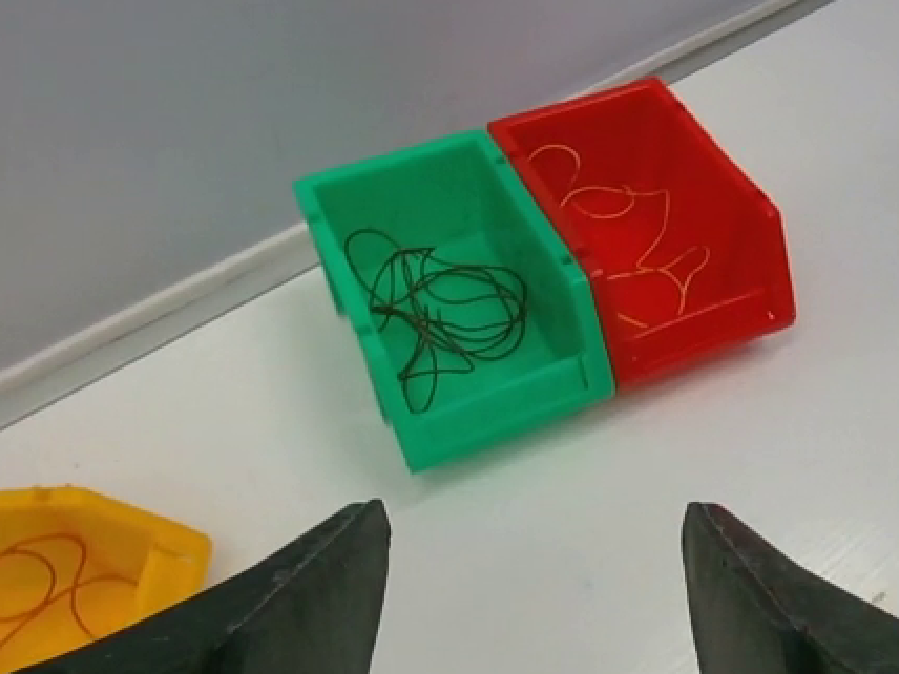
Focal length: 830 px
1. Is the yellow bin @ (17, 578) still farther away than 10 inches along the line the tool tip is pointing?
No
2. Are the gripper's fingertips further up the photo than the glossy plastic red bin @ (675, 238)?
No
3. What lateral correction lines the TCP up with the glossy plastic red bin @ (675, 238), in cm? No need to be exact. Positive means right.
+8
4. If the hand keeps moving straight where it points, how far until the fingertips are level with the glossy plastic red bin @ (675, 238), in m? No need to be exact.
0.35
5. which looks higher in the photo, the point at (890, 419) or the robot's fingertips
The point at (890, 419)
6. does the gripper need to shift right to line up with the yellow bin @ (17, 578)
No
